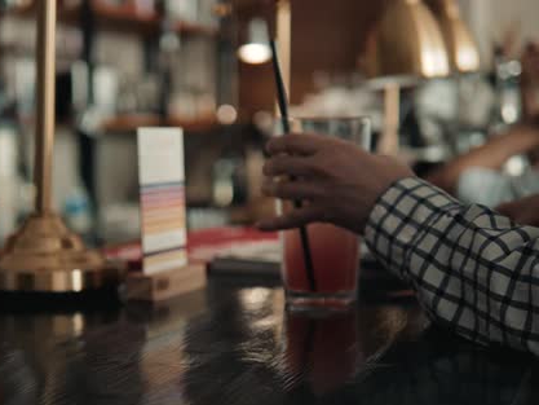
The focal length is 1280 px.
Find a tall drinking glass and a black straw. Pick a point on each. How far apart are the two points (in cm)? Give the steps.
Tall drinking glass: at (323, 236), depth ≈ 107.2 cm
Black straw: at (287, 132), depth ≈ 103.8 cm
Gap across the image ≈ 9.1 cm
Depth gap = 107.2 - 103.8 = 3.4 cm
Distance = √(gap across the image² + depth gap²) = √(9.1² + 3.4²) = 9.7 cm
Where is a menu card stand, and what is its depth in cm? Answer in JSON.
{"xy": [163, 220], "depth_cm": 110.4}
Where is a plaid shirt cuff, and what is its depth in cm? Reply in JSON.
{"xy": [403, 220], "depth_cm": 97.3}
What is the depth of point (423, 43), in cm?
143.8
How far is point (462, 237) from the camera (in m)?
0.931
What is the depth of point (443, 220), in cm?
95.2
